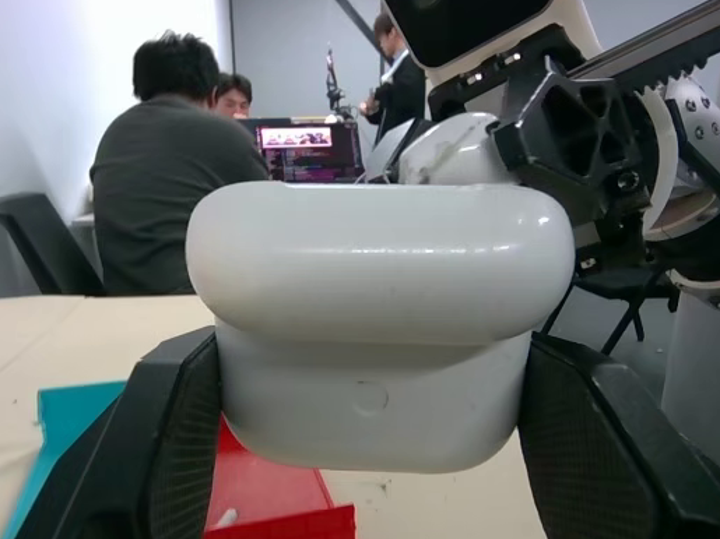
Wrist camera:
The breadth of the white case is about 0.050m.
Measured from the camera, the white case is 0.075m away.
